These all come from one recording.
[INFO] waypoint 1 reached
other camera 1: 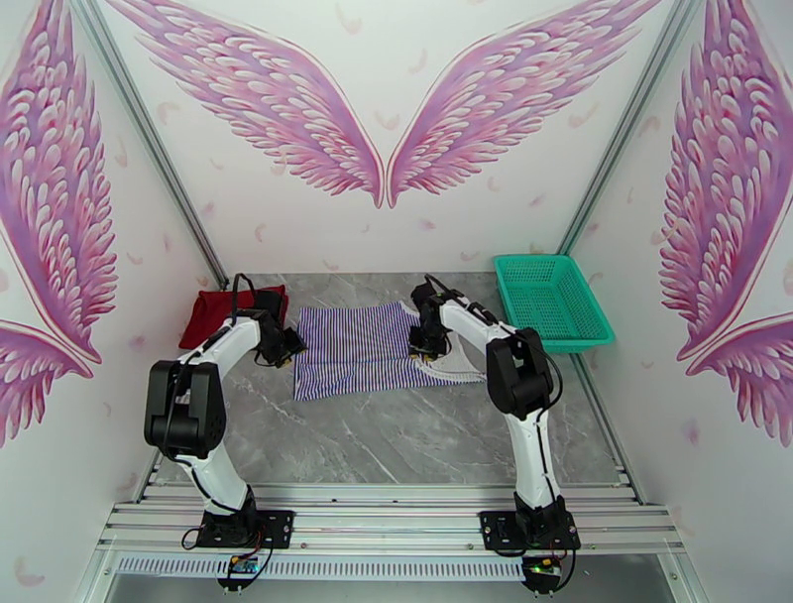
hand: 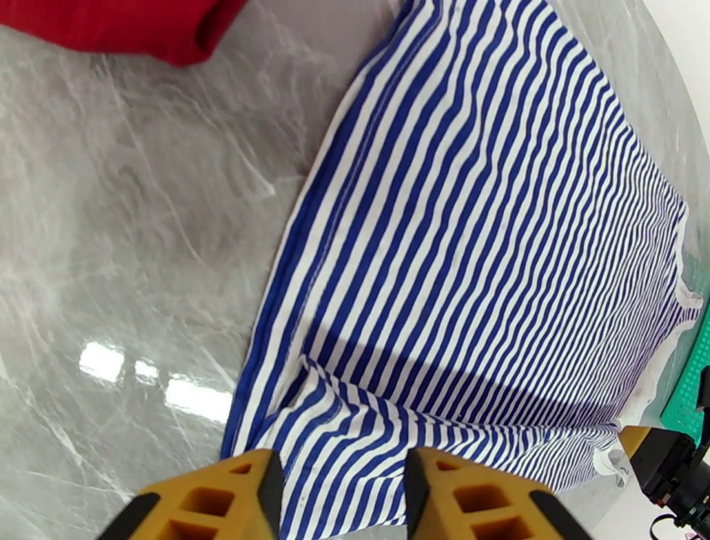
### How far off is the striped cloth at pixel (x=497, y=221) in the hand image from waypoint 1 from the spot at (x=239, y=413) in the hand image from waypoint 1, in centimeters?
14.7 cm.

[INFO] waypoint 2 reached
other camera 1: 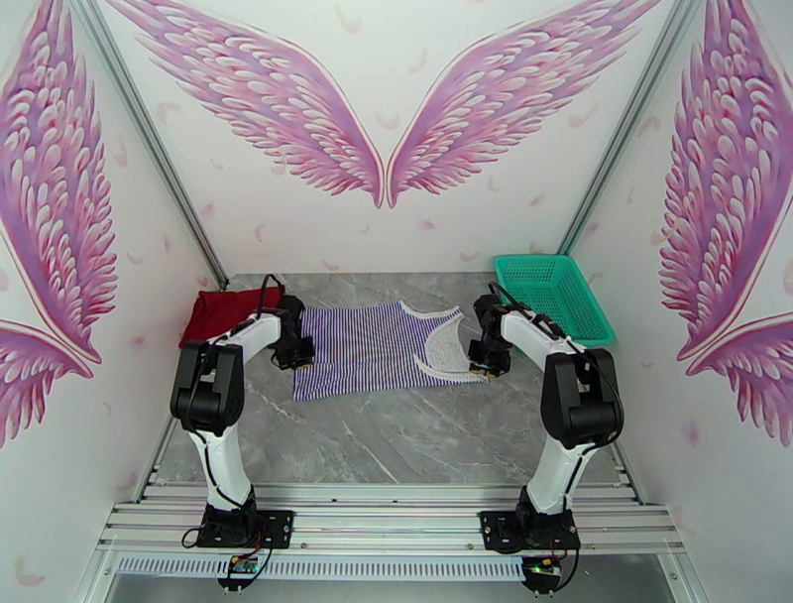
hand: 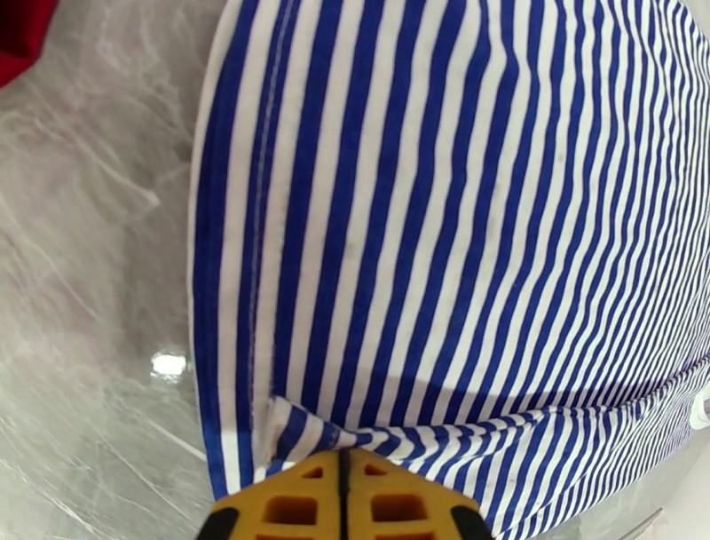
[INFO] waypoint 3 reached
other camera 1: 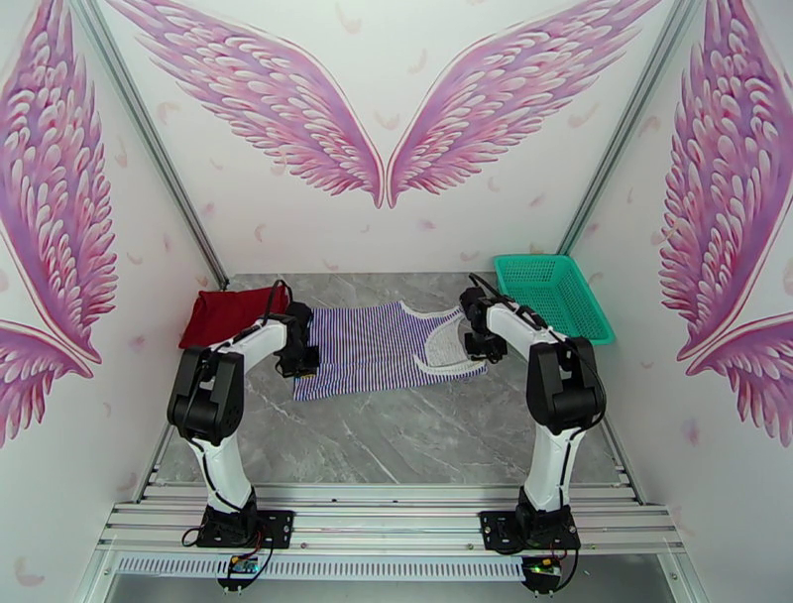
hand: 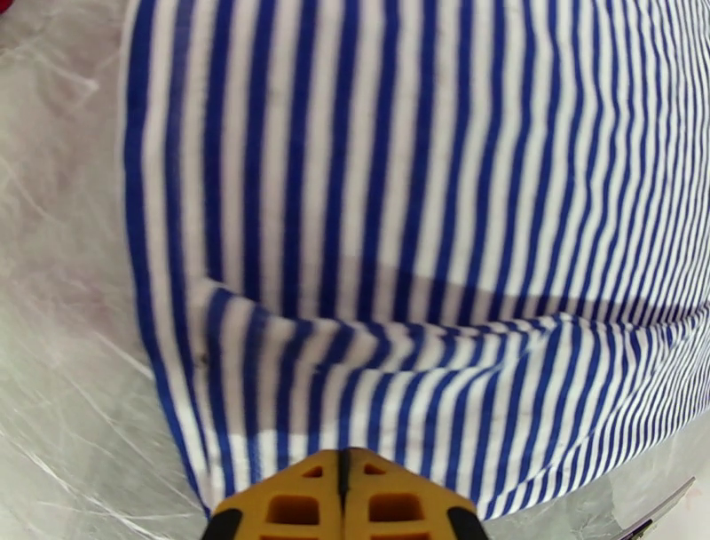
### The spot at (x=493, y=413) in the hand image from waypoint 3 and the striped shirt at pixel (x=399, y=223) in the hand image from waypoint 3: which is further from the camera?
The spot at (x=493, y=413) in the hand image from waypoint 3.

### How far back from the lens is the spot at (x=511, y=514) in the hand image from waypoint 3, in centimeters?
15.8 cm.

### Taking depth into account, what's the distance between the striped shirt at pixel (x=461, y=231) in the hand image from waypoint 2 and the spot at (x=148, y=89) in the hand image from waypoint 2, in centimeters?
8.4 cm.

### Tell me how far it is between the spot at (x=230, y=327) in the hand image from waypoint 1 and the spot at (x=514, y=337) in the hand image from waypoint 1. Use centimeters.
14.9 cm.

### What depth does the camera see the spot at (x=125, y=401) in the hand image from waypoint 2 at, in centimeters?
9.1 cm.

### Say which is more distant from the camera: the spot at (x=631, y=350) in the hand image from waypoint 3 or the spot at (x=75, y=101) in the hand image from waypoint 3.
The spot at (x=631, y=350) in the hand image from waypoint 3.

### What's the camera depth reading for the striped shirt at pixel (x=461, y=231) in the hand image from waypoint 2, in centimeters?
9.1 cm.

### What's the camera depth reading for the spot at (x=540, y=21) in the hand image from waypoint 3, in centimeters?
7.2 cm.

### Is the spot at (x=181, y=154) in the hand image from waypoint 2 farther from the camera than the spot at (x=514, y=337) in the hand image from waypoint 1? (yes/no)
No.

